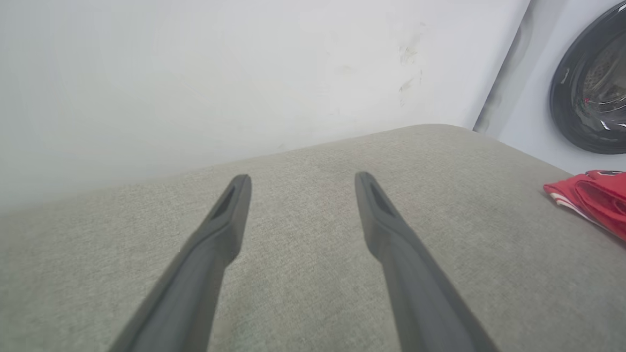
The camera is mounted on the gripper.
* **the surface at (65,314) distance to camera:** 15.1cm.
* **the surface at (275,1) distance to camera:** 40.3cm.
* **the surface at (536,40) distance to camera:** 76.5cm.
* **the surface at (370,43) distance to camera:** 54.8cm.
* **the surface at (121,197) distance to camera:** 25.0cm.
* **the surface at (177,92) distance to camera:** 39.5cm.
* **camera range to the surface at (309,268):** 19.3cm.
